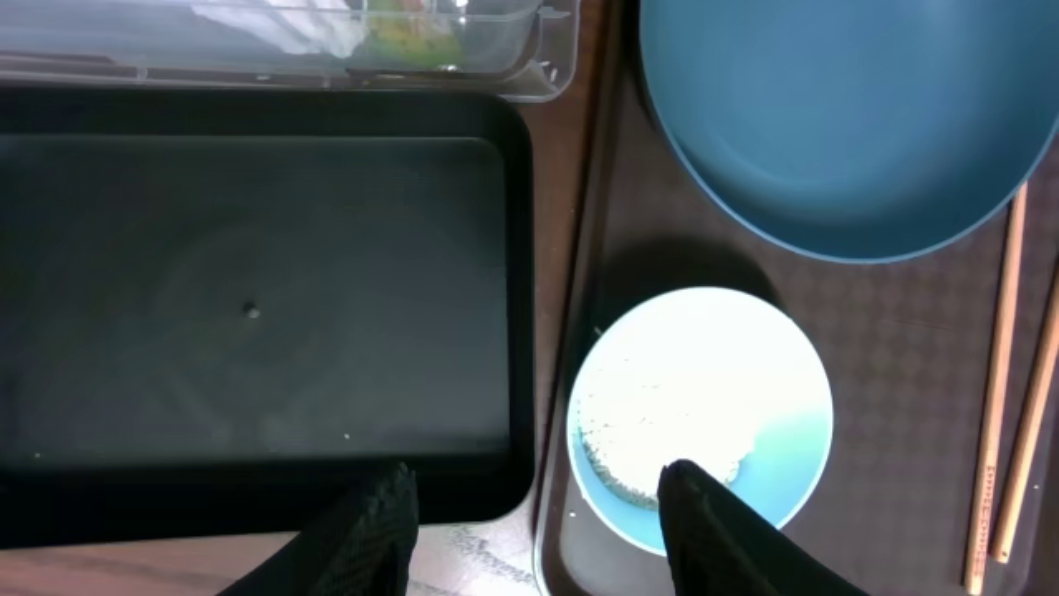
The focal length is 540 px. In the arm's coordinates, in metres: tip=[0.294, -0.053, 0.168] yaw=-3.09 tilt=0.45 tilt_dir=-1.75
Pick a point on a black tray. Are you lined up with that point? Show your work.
Black tray: pixel (267, 242)
Going straight down, the gripper lands at: (491, 359)
Error right in the picture ≈ -0.109 m
Error up in the picture ≈ 0.057 m
Picture right, in the arm's axes = (cos(yaw), sin(yaw)) = (cos(-3.09), sin(-3.09)) = (-0.999, -0.052)
Picture up, in the arm's axes = (-sin(yaw), cos(yaw)) = (0.052, -0.999)
Move = error right · picture right + error up · picture up = -0.109 · (-0.999, -0.052) + 0.057 · (0.052, -0.999) = (0.112, -0.051) m
Target = tip + move = (0.294, -0.053) + (0.112, -0.051) = (0.406, -0.104) m
Length of the move = √(0.112² + (-0.051)²) = 0.123 m
Lined up (within 0.02 m)? 0.123 ≥ 0.02, so no
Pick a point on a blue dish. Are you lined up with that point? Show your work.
Blue dish: pixel (857, 115)
Going straight down, the gripper lands at: (491, 359)
Error right in the picture ≈ 0.191 m
Error up in the picture ≈ 0.129 m
Picture right, in the arm's axes = (cos(yaw), sin(yaw)) = (cos(-3.09), sin(-3.09)) = (-0.999, -0.052)
Picture up, in the arm's axes = (-sin(yaw), cos(yaw)) = (0.052, -0.999)
Move = error right · picture right + error up · picture up = 0.191 · (-0.999, -0.052) + 0.129 · (0.052, -0.999) = (-0.184, -0.139) m
Target = tip + move = (0.294, -0.053) + (-0.184, -0.139) = (0.110, -0.192) m
Length of the move = √((-0.184)² + (-0.139)²) = 0.231 m
Lined up (within 0.02 m)? 0.231 ≥ 0.02, so no
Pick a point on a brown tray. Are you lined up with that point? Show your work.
Brown tray: pixel (896, 320)
Going straight down, the gripper lands at: (491, 359)
Error right in the picture ≈ 0.219 m
Error up in the picture ≈ 0.021 m
Picture right, in the arm's axes = (cos(yaw), sin(yaw)) = (cos(-3.09), sin(-3.09)) = (-0.999, -0.052)
Picture up, in the arm's axes = (-sin(yaw), cos(yaw)) = (0.052, -0.999)
Move = error right · picture right + error up · picture up = 0.219 · (-0.999, -0.052) + 0.021 · (0.052, -0.999) = (-0.218, -0.032) m
Target = tip + move = (0.294, -0.053) + (-0.218, -0.032) = (0.076, -0.085) m
Length of the move = √((-0.218)² + (-0.032)²) = 0.220 m
Lined up (within 0.02 m)? 0.220 ≥ 0.02, so no
